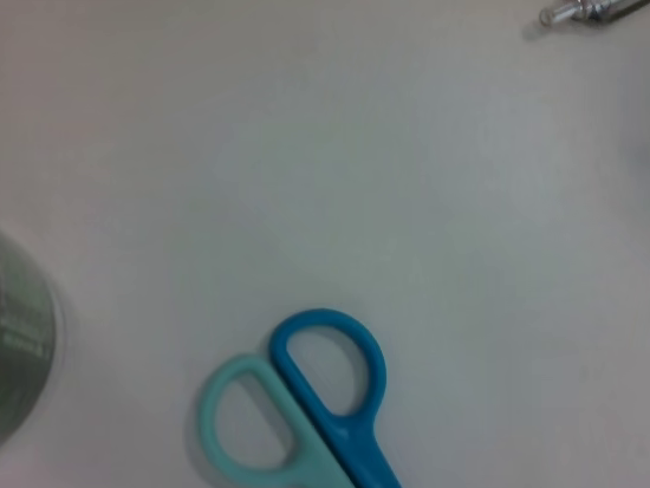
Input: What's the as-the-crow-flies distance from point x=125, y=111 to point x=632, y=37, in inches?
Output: 6.4 inches
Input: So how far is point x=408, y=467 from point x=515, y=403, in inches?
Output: 1.4 inches
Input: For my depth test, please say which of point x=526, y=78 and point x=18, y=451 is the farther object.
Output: Point x=526, y=78
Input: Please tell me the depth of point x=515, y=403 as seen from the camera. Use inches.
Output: 8.0 inches
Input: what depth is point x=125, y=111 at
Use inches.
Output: 7.9 inches
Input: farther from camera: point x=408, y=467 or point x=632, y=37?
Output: Point x=632, y=37
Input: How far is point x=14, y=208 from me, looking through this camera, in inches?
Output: 7.4 inches
